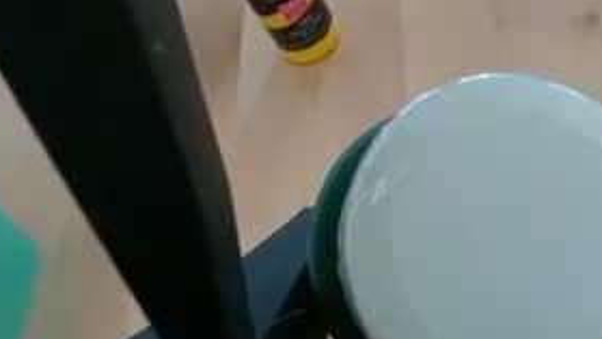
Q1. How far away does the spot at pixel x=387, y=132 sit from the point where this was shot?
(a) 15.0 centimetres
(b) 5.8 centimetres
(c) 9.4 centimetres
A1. b

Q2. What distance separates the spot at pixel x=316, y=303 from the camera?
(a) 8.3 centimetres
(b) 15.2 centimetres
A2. a

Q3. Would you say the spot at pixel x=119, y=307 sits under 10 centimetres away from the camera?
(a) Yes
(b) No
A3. b

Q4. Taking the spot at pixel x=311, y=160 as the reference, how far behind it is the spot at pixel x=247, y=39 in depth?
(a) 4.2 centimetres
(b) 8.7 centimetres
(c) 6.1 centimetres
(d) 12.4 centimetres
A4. c

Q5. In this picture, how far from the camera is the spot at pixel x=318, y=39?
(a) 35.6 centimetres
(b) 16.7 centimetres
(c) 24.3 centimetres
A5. a

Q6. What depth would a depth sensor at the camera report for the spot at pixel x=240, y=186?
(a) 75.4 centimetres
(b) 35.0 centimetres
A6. b

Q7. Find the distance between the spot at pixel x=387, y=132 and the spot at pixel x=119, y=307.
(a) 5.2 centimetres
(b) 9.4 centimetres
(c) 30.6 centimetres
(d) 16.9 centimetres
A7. c

